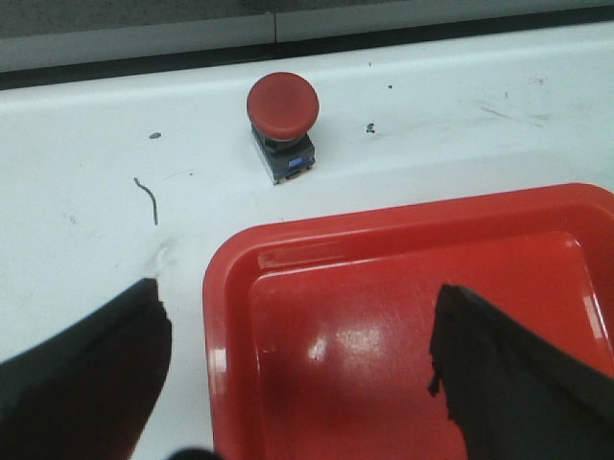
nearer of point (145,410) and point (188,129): Point (145,410)
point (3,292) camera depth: 0.28 m
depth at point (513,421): 0.08 m
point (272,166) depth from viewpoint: 0.28 m
